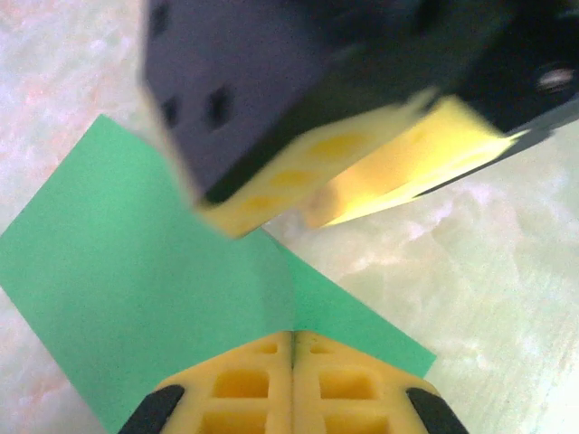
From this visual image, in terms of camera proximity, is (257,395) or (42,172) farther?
(42,172)

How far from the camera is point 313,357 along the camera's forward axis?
0.244 ft

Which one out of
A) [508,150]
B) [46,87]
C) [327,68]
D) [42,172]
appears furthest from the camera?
[46,87]

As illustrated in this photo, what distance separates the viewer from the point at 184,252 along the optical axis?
0.160 metres

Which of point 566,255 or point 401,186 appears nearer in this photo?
point 401,186

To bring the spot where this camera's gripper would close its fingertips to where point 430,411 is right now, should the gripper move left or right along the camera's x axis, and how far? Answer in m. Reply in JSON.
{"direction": "right", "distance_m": 0.021}

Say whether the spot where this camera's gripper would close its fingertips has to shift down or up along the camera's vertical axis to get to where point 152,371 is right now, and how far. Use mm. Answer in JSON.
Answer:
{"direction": "down", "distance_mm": 33}

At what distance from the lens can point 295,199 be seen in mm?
72

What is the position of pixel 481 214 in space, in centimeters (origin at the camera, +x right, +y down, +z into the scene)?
(7.5, -0.1, 13.8)

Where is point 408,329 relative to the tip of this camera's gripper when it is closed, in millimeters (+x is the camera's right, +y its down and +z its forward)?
(42, 11, 34)

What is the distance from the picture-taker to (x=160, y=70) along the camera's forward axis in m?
0.064

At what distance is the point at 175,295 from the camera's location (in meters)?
0.154

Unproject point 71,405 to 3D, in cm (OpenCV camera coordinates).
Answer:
(-9.1, 7.9, 14.6)

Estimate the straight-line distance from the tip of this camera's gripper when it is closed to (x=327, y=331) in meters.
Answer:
0.044

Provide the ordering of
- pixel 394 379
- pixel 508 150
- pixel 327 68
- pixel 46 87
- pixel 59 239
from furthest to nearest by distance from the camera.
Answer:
pixel 46 87
pixel 59 239
pixel 508 150
pixel 394 379
pixel 327 68

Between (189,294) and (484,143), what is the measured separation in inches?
4.89

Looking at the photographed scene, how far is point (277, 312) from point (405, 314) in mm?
49

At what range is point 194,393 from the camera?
61 millimetres

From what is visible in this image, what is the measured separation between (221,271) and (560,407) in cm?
12.8

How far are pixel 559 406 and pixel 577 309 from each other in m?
0.032

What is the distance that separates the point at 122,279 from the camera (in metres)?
0.162

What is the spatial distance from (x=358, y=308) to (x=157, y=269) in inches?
3.54

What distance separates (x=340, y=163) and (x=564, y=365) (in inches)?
4.47

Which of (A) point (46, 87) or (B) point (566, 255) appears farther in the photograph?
(A) point (46, 87)

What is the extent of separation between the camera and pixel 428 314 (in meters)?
0.130

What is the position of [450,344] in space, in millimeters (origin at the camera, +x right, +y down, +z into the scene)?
(57, 45, 124)

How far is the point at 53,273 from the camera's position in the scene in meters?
0.173
